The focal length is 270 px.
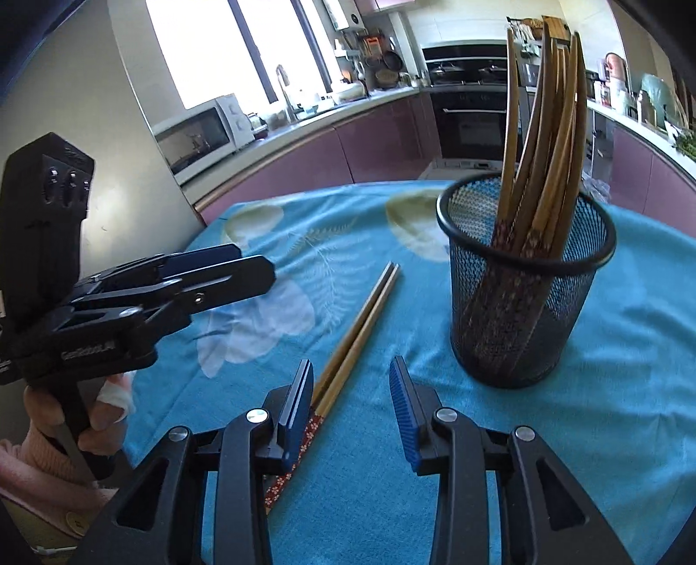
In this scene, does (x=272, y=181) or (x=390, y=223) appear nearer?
(x=390, y=223)

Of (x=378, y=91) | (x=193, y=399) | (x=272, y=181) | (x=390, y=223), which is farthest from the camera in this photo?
(x=378, y=91)

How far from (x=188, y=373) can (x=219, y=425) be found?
79mm

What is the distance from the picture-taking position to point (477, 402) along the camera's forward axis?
138 mm

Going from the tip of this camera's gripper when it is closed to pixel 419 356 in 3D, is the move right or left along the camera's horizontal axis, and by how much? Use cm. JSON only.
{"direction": "right", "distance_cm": 4.7}

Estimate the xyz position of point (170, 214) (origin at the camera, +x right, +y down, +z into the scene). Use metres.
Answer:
(-0.381, -0.186, 0.460)

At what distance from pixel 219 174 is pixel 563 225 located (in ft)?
2.555

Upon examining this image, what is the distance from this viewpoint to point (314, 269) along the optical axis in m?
0.277

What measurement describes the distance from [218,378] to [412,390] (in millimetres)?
183

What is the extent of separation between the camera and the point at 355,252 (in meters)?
0.278

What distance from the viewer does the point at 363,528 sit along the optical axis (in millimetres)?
105

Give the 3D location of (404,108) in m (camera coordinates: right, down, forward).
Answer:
(0.412, -1.400, 1.546)

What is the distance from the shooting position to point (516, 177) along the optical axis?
0.383ft

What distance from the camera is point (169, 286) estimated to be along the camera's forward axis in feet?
0.289

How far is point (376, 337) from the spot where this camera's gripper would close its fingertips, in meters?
0.070

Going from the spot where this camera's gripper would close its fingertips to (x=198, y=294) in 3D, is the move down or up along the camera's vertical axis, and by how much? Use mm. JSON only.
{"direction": "up", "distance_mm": 39}

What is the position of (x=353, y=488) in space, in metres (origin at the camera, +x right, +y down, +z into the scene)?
(0.003, 0.106, 0.124)

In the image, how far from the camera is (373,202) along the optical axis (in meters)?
0.319

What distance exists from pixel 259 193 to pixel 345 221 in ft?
1.850

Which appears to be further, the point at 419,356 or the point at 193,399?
the point at 193,399

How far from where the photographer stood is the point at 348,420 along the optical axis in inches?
6.14

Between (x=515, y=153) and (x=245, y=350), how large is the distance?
25.3 cm

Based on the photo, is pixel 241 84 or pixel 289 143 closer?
pixel 289 143

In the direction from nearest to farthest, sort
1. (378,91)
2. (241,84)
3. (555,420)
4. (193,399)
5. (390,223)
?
(555,420), (193,399), (390,223), (241,84), (378,91)

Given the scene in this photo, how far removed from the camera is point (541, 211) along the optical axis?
0.105 metres

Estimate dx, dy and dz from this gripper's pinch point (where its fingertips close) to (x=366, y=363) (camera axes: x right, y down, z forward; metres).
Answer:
(0.012, 0.007, 0.054)

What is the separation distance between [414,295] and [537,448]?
0.163 m
